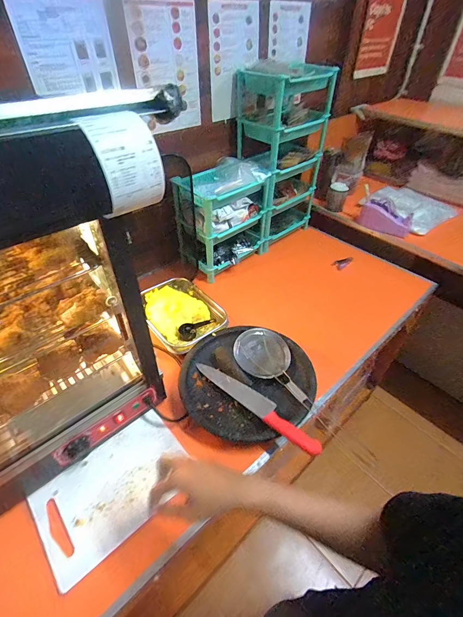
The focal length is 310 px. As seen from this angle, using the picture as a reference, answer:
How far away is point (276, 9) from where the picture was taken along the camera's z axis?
1.01m

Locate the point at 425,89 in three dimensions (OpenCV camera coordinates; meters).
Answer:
(1.072, -1.211, 1.692)

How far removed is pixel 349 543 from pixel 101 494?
49.5cm

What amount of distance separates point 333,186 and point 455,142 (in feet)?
1.58

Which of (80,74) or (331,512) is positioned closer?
(331,512)

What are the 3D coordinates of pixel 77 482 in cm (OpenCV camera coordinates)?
(-32.7, 37.2, 65.2)

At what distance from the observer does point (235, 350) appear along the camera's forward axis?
82.9 centimetres

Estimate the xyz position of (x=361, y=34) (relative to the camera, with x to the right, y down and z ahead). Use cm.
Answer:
(54.1, -114.1, 127.5)

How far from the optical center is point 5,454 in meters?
0.65

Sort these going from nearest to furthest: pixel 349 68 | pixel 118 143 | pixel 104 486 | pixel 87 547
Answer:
pixel 118 143
pixel 87 547
pixel 104 486
pixel 349 68

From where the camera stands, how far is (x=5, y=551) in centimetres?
59.2

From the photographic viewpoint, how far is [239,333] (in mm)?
873

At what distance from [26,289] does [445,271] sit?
1.33 meters

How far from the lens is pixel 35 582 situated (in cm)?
58.3

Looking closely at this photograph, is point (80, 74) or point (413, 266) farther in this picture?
point (413, 266)

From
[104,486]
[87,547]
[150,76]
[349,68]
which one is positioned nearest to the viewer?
[87,547]

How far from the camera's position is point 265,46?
1040 mm

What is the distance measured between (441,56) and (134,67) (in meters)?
1.56

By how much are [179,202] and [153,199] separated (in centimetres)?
67.3

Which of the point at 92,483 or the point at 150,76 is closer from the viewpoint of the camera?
the point at 92,483

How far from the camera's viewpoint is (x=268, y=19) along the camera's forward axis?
99.3 cm

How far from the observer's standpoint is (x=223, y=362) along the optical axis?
0.82 m

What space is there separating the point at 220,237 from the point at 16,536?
3.000ft
